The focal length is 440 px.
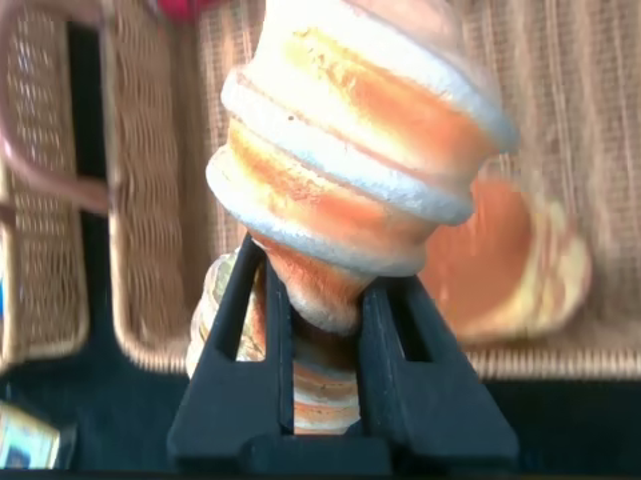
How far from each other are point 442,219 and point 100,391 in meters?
0.31

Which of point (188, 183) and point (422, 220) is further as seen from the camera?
point (188, 183)

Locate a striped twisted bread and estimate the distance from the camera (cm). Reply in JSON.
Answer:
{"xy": [353, 135], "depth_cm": 8.1}

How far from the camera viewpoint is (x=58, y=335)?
28.5cm

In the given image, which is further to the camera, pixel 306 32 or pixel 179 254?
pixel 179 254

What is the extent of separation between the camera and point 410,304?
0.09 metres

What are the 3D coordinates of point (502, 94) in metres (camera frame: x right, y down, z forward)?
(0.102, -0.082, 0.253)

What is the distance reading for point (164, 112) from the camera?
28.0 cm

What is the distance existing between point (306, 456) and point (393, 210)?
1.82 inches

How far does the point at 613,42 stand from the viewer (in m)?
0.24

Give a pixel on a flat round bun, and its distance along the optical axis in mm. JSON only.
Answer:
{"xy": [513, 260], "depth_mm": 190}

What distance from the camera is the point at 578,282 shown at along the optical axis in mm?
186

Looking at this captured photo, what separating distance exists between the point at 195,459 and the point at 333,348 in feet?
0.16

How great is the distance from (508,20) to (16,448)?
442 mm

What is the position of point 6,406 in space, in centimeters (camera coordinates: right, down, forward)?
(-24.2, 12.8, 31.0)

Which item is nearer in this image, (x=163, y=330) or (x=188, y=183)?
(x=163, y=330)

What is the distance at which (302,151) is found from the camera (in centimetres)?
8.1

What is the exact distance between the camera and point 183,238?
286 millimetres

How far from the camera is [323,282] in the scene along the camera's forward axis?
9.1 cm
